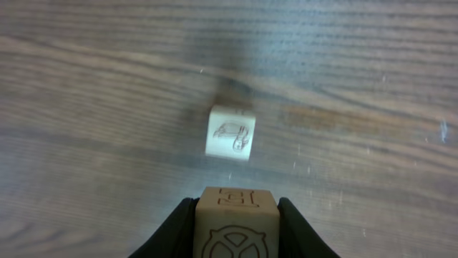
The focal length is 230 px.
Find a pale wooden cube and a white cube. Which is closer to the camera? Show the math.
Pale wooden cube: at (237, 214), depth ~ 7.8 cm
White cube: at (231, 121), depth ~ 15.3 cm
Depths: 7.8 < 15.3
Answer: pale wooden cube
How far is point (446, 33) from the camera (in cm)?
16.3
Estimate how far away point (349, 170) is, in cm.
18.9
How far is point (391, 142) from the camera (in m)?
0.18
